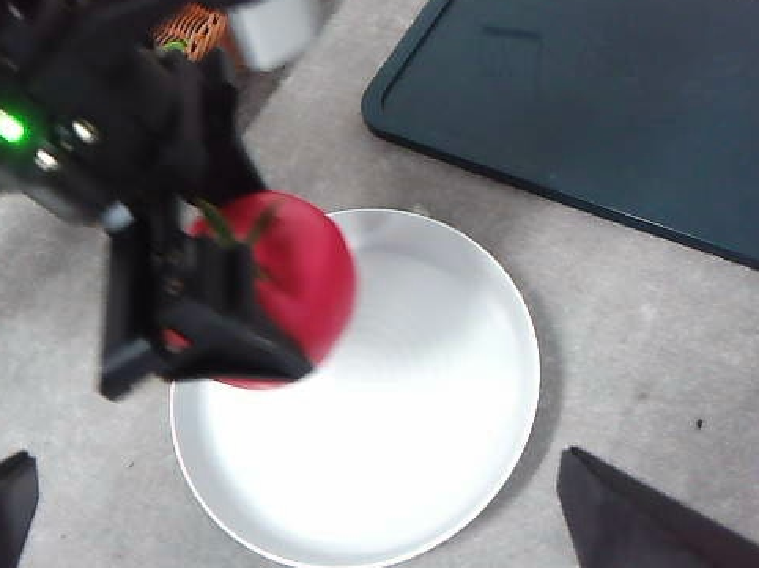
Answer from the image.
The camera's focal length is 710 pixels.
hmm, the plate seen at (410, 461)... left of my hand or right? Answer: right
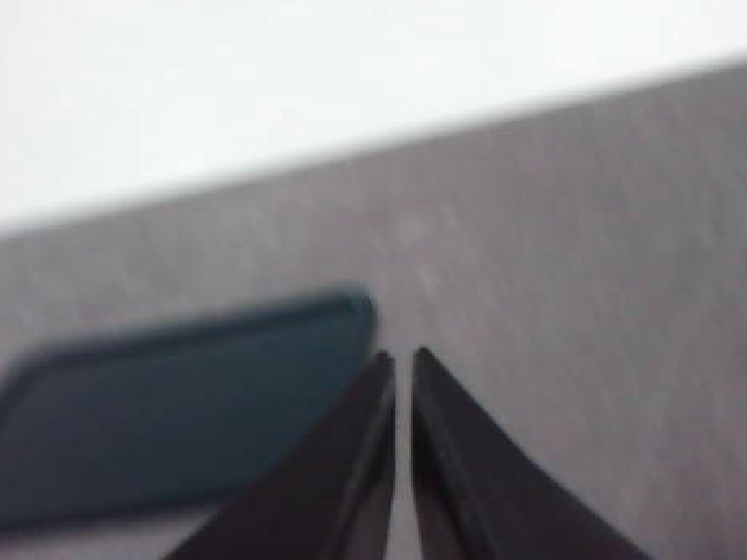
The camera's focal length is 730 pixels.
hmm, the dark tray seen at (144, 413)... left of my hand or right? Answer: left
